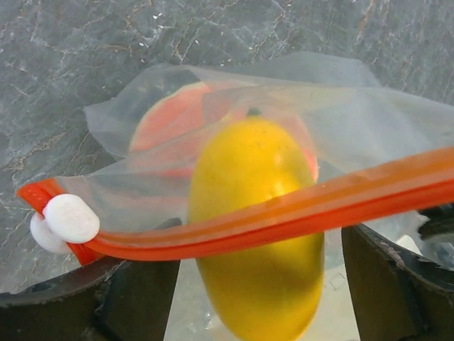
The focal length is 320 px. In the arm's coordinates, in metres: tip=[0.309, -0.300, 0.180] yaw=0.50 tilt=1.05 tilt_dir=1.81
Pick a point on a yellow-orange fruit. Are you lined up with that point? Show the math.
Yellow-orange fruit: pixel (260, 292)
Where the gripper would land, going straight down: (260, 222)
Offset right in the picture: about -0.009 m
Offset up in the picture: about -0.027 m
Picture right, in the arm's axes = (cos(yaw), sin(yaw)) = (cos(0.50), sin(0.50)) = (0.878, 0.479)
Picture up, in the arm's axes = (-sin(yaw), cos(yaw)) = (-0.479, 0.878)
Move = offset right * picture right + offset up * picture up = -0.009 * (0.878, 0.479) + (-0.027) * (-0.479, 0.878) = (0.005, -0.028) m
Target = tip + move = (0.309, -0.300) + (0.005, -0.028) = (0.314, -0.328) m
Distance to move = sqrt(0.005^2 + (-0.028)^2) = 0.028 m
Lined up (within 0.02 m)? 0.028 >= 0.02, so no
